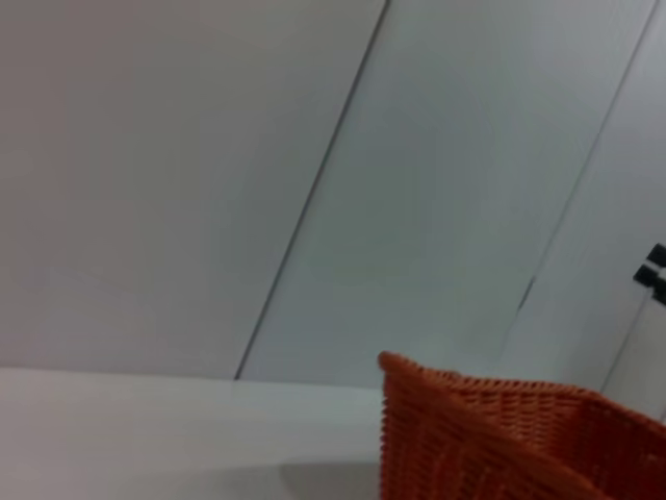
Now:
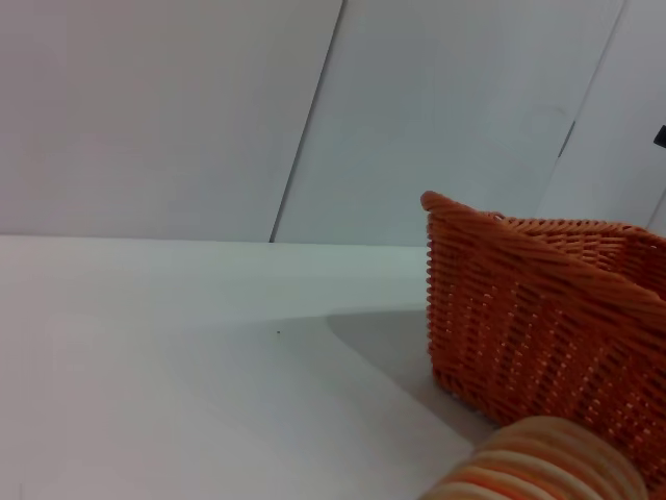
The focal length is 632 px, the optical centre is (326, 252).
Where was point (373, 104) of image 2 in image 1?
[344, 255]
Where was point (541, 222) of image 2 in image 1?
[497, 382]
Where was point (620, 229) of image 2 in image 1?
[575, 392]
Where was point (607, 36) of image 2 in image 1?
[565, 206]
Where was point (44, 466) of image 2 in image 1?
out of view
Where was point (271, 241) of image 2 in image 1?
[237, 377]
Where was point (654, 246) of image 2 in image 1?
[607, 411]
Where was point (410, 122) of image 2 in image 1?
[379, 272]
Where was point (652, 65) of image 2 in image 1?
[610, 232]
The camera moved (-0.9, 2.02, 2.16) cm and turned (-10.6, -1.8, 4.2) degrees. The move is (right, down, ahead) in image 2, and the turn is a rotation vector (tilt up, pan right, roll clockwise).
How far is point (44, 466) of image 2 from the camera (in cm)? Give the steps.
Match in image 1: out of view, so can't triangulate
Estimated depth: about 23.6 cm
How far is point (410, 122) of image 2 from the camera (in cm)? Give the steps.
Match in image 1: (379, 272)
Lens distortion: small
With the camera's turn undone = (379, 272) rotated by (10.6, 1.8, -4.2) degrees = (397, 150)
Shift in y = 150 - 122 = 28 px
Pixels from centre = 150 - 252 = -102 px
Depth = (focal length * move down - pixels from centre * move ahead) / shift = (632 * 2.02 - (-102) * 2.16) / 28 = (1276.64 - (-220.32)) / 28 = 1496.96 / 28 = 53.5 cm
